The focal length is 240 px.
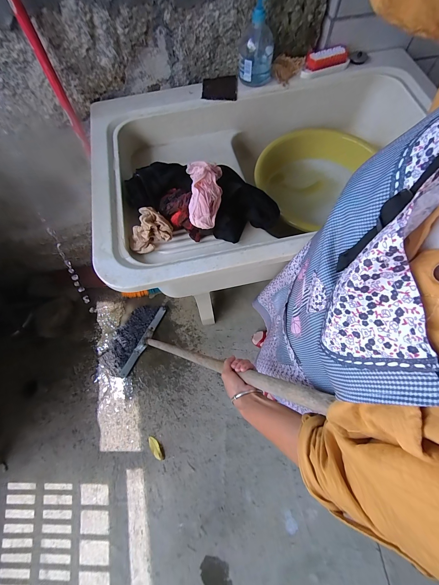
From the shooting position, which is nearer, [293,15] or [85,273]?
[293,15]

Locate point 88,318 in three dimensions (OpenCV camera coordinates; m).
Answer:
(-0.688, 0.138, 1.270)

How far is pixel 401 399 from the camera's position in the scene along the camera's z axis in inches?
5.52

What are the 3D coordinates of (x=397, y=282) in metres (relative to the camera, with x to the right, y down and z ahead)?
(0.103, -0.006, 0.141)

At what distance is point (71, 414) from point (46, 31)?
1.32 m

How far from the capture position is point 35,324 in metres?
1.18

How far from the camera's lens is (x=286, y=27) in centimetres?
62.6

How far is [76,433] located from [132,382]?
320mm

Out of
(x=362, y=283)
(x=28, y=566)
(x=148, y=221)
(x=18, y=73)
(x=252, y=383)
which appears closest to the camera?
(x=362, y=283)

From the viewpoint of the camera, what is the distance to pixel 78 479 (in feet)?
3.42

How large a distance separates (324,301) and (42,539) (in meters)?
1.46

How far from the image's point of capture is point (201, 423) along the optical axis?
3.567ft

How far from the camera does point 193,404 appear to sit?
1.11 meters

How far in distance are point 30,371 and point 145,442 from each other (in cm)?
66.5

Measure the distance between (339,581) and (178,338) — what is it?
1.10 meters

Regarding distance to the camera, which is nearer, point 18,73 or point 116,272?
point 116,272

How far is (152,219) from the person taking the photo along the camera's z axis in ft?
1.68

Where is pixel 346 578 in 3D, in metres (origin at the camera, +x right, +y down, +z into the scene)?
(0.462, 1.044, 0.886)

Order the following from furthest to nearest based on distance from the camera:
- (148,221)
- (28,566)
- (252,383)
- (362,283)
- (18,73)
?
1. (28,566)
2. (18,73)
3. (148,221)
4. (252,383)
5. (362,283)

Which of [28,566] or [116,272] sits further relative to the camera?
[28,566]

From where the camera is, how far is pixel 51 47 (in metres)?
0.54

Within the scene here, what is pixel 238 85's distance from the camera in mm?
657

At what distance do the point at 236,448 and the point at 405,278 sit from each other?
113.1cm
